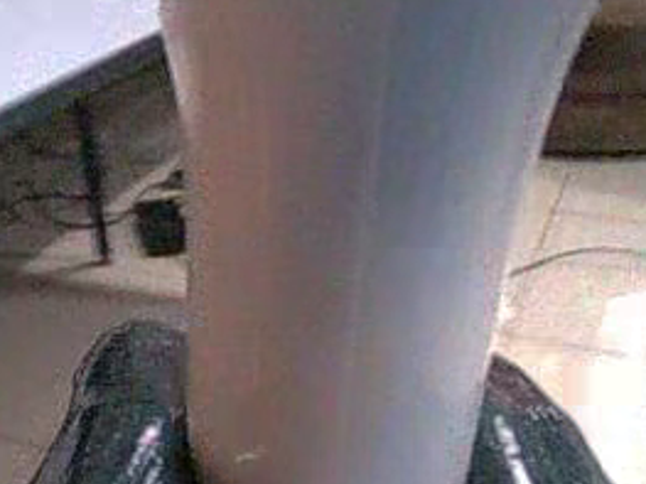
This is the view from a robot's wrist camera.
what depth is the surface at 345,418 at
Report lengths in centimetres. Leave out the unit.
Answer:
6.1
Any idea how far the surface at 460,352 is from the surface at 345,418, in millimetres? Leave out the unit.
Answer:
8
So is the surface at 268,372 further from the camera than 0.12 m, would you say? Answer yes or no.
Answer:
no
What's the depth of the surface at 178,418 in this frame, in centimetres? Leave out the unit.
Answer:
7.4
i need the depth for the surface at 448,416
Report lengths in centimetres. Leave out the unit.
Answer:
6.4
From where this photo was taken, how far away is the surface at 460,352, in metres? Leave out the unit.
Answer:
0.062
